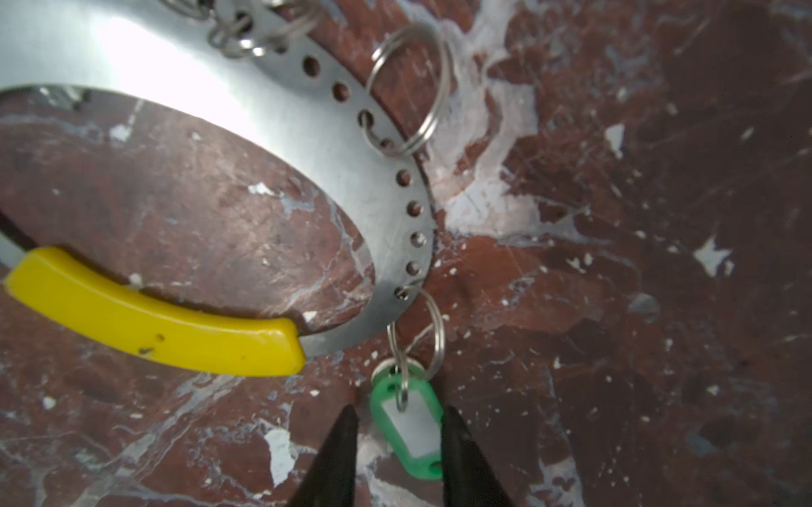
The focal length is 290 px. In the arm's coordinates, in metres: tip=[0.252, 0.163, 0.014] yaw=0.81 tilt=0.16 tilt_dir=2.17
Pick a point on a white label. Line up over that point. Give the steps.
White label: at (415, 425)
Going straight down, the gripper lands at: (392, 418)
Gap right in the picture ≈ 0.007 m
Gap up in the picture ≈ -0.002 m
Picture right, in the arm's axes = (cos(yaw), sin(yaw)) = (cos(0.81), sin(0.81)) = (0.689, 0.724)
Picture up, in the arm's axes = (-sin(yaw), cos(yaw)) = (-0.724, 0.689)
Move = gap right × picture right + gap up × picture up = 0.007 × (0.689, 0.724) + (-0.002) × (-0.724, 0.689) = (0.006, 0.004) m
Goal = tip + move = (0.252, 0.163) + (0.006, 0.004) = (0.258, 0.167) m
Length of the move = √(0.006² + 0.004²) = 0.007 m
Lined up to begin with (within 0.02 m)? 0.007 < 0.02, so yes
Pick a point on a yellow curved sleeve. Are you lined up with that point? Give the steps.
Yellow curved sleeve: at (179, 336)
Going straight down, the gripper lands at: (392, 418)
Gap right in the picture ≈ -0.064 m
Gap up in the picture ≈ 0.028 m
Picture right, in the arm's axes = (cos(yaw), sin(yaw)) = (cos(0.81), sin(0.81)) = (0.689, 0.724)
Picture up, in the arm's axes = (-sin(yaw), cos(yaw)) = (-0.724, 0.689)
Move = gap right × picture right + gap up × picture up = -0.064 × (0.689, 0.724) + 0.028 × (-0.724, 0.689) = (-0.064, -0.027) m
Goal = tip + move = (0.252, 0.163) + (-0.064, -0.027) = (0.188, 0.136) m
Length of the move = √((-0.064)² + (-0.027)²) = 0.069 m
Lined up (within 0.02 m)? 0.069 ≥ 0.02, so no
